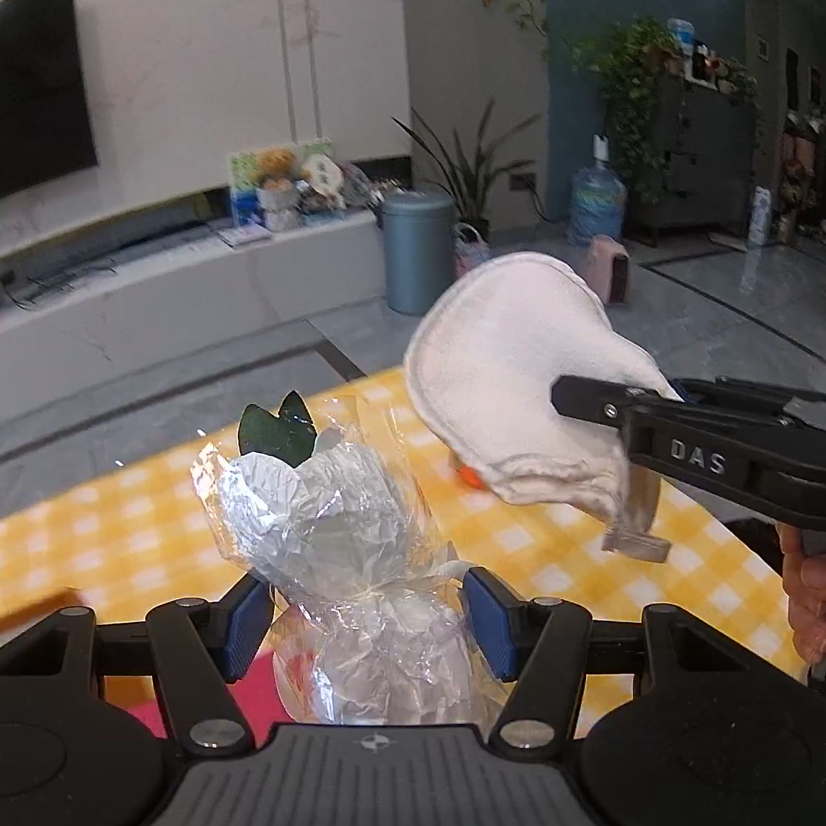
**Question:** Is the grey bin @ 416,221 too wide to go between the gripper's fingers at their full opening of 6 in?
**Answer:** yes

**Question:** What horizontal direction, left or right, takes the yellow checked cloth @ 125,538 to the grey bin @ 416,221 in this picture?
**Answer:** right

**Question:** With respect to the grey bin @ 416,221, where is the yellow checked cloth @ 125,538 in depth from the camera: closer or farther?
**Answer:** closer

**Question:** Picture-wise, does getting the grey bin @ 416,221 to the yellow checked cloth @ 125,538 require moving it down or up?
**Answer:** down

